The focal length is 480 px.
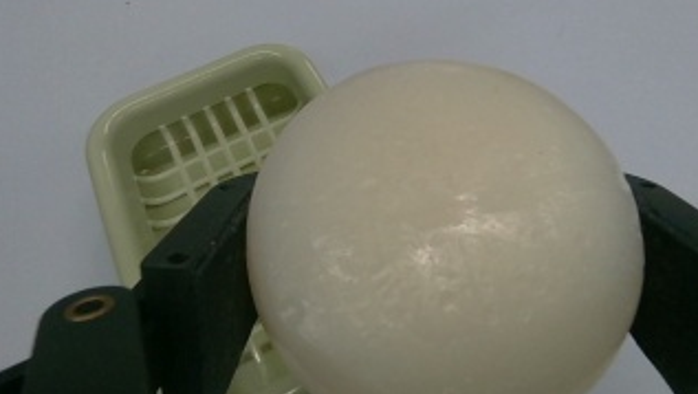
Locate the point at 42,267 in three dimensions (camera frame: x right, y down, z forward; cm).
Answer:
(-11.3, 2.6, 18.6)

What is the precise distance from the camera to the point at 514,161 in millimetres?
70

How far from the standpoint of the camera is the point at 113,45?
0.23 m

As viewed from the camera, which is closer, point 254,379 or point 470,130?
point 470,130

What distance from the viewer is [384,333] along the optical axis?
64mm

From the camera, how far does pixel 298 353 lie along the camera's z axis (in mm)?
69

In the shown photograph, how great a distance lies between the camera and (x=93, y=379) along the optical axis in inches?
2.20

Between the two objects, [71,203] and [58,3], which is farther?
[58,3]

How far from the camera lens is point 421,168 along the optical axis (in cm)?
7.0

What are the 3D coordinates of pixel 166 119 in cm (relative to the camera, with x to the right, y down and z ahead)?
(-6.8, -2.9, 18.1)

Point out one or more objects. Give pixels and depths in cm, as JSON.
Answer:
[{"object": "pale green slatted dish", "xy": [203, 146], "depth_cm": 18.3}]

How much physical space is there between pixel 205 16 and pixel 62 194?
10.5cm

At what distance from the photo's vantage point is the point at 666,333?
0.07m

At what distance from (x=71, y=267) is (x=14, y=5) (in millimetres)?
154

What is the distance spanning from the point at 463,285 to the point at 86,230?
0.563 feet

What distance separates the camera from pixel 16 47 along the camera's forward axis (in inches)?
9.27

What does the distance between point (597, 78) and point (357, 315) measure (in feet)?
0.61

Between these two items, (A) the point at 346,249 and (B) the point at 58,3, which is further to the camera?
(B) the point at 58,3
